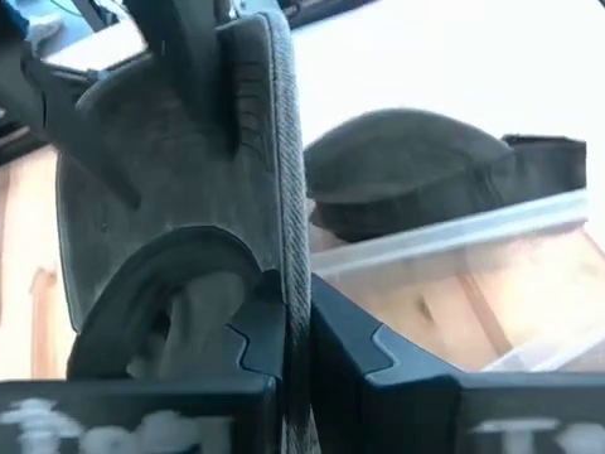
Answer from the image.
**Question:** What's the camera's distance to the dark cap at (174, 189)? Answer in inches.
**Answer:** It's about 7.2 inches away.

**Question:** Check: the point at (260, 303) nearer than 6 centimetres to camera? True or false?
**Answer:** False

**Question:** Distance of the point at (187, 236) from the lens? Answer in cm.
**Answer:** About 18.4 centimetres from the camera.

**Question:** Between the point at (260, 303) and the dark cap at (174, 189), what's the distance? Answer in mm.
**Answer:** Around 114 millimetres.

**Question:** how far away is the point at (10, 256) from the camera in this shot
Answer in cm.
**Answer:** The camera is 47.2 centimetres from the point at (10, 256).

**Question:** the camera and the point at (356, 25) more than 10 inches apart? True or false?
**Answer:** True

